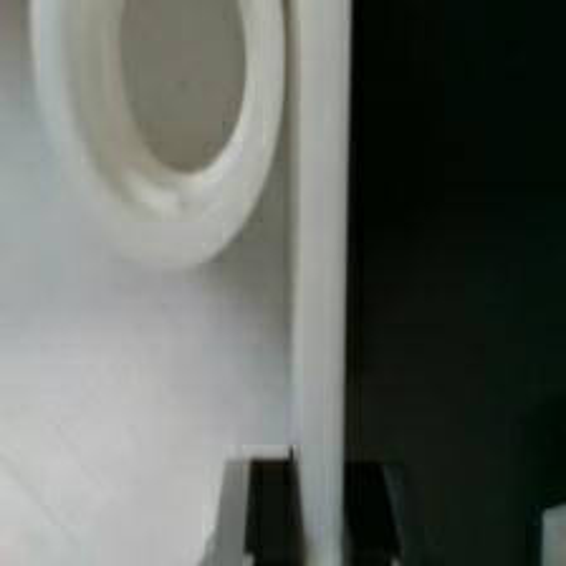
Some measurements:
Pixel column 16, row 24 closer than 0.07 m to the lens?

No.

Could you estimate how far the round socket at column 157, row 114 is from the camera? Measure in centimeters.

9

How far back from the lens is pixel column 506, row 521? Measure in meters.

0.11

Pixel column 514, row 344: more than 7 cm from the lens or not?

Yes.

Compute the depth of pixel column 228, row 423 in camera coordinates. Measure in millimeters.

110

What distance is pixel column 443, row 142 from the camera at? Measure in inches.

4

